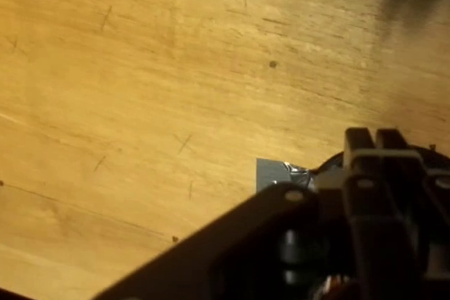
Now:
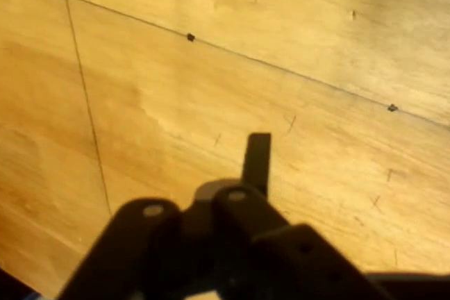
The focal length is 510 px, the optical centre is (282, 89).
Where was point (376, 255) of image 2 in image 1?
[226, 9]
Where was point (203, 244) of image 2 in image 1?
on the gripper
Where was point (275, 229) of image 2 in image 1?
on the gripper
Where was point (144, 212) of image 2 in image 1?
on the gripper
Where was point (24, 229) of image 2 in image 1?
out of view
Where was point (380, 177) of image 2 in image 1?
out of view
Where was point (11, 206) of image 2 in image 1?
out of view
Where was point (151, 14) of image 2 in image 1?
out of view
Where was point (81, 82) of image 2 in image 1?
out of view
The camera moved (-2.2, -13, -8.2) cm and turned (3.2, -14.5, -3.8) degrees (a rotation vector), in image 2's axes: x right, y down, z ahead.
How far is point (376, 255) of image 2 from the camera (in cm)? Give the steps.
Same point in image 1: (226, 9)
Lens distortion: small
Without the rotation = (226, 9) rotated by (-3.2, 14.5, 3.8) degrees = (360, 39)
Disparity in y = 39 - 255 = -216 px
Pixels from centre = 39 - 89 = -50 px
Depth = (focal length * move down - pixels from centre * move ahead) / disparity = (510 * (-13) - (-50) * (-8.2)) / (-216) = (-6630 - 410) / (-216) = -7040 / (-216) = 32.6 cm
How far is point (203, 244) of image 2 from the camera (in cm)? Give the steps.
Same point in image 1: it moves with the camera, so can't triangulate
Depth by eye: about 11.3 cm
